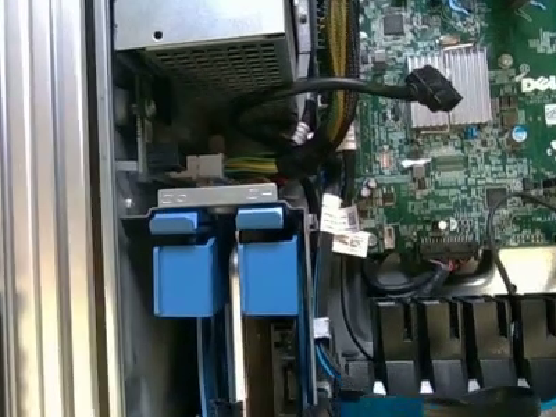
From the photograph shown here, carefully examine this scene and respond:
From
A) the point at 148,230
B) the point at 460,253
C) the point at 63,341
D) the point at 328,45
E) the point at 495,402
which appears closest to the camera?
the point at 495,402

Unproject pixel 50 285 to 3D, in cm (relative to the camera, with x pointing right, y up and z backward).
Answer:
(-15.9, -5.4, -37.0)

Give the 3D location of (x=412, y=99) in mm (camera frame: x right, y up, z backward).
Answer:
(60, 50, -255)

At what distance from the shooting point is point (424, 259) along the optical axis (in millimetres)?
329

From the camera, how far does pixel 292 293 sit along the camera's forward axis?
198mm

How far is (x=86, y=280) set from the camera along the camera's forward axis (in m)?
0.369

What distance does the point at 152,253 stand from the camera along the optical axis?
214mm

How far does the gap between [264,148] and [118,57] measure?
137 mm

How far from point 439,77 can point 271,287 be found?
0.476 feet

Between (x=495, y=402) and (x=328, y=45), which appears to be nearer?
(x=495, y=402)

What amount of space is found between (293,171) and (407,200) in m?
0.093

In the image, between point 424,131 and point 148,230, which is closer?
point 148,230

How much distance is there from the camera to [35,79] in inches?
14.88

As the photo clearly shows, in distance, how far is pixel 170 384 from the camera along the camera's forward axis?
0.248 metres

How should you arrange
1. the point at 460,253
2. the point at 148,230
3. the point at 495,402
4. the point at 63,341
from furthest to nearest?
the point at 63,341
the point at 460,253
the point at 148,230
the point at 495,402

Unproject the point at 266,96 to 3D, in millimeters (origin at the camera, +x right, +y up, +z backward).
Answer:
(-6, 52, -258)

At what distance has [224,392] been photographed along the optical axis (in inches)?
8.88

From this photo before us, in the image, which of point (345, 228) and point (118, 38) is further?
point (345, 228)

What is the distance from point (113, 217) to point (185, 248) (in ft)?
0.094

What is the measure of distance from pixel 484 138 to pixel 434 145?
2.8 cm

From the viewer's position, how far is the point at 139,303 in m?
0.214

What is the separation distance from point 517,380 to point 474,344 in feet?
0.077

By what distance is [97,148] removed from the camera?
0.628ft
